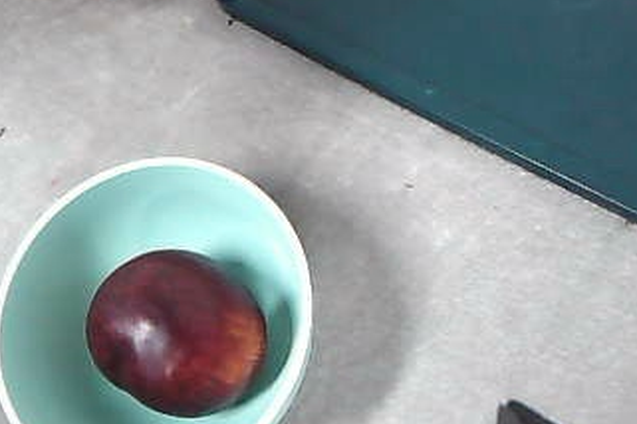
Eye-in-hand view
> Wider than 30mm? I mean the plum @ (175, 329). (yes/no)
Yes
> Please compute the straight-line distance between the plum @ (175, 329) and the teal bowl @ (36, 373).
66mm
